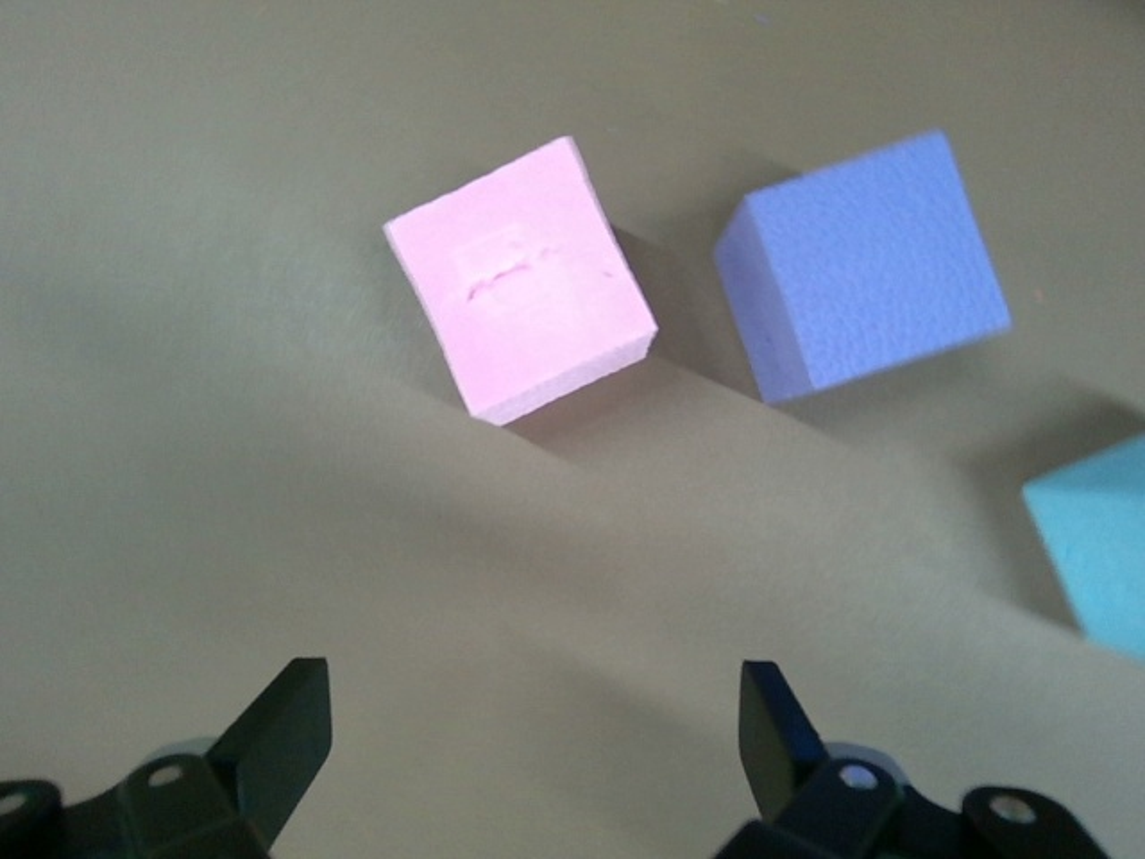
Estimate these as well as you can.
Input: how wide would u say the light blue block at [856, 272] is
No need to be exact.
Output: 77 mm
Input: What's the z-distance of the pink block at [514, 263] from the camera? No need to be exact.
Output: 201 mm
